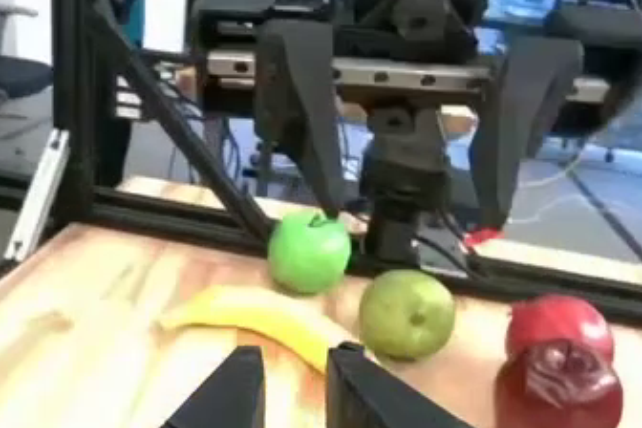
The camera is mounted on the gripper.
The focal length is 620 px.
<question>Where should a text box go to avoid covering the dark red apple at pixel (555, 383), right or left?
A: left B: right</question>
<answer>A: left</answer>
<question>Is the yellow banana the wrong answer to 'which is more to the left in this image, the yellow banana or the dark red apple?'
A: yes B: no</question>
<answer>B: no</answer>
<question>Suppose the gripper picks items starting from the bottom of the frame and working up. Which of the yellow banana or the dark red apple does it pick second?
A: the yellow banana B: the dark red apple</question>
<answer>A: the yellow banana</answer>
